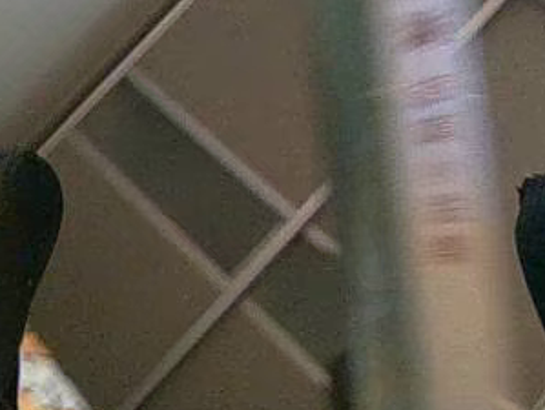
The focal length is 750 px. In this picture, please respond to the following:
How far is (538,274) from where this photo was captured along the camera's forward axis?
9.8 centimetres

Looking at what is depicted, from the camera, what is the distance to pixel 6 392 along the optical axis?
3.21 inches

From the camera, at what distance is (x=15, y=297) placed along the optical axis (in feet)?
0.277

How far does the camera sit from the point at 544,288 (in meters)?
0.097

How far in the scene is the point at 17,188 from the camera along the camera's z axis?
3.48 inches

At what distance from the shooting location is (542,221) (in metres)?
0.096
